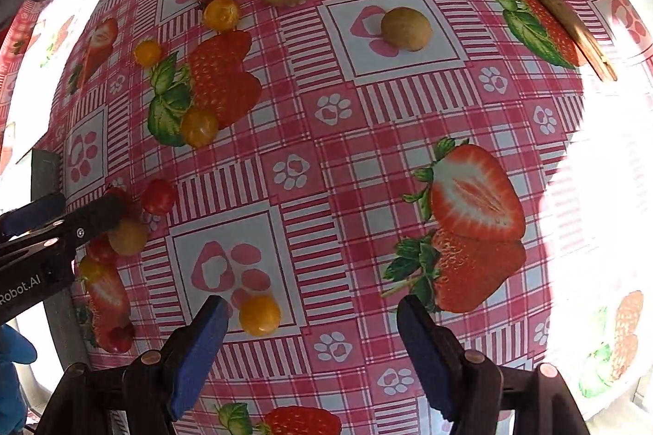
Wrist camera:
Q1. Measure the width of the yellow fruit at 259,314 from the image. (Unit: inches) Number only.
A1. 0.9

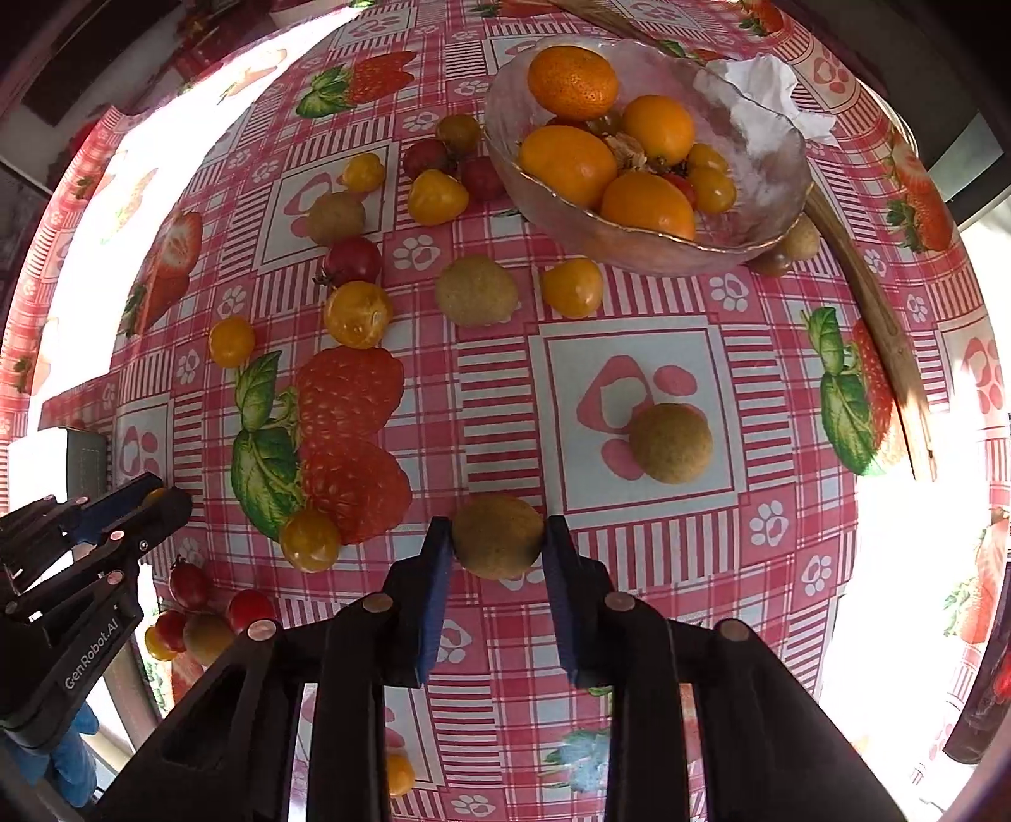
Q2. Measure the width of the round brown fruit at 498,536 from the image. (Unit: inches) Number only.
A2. 1.1

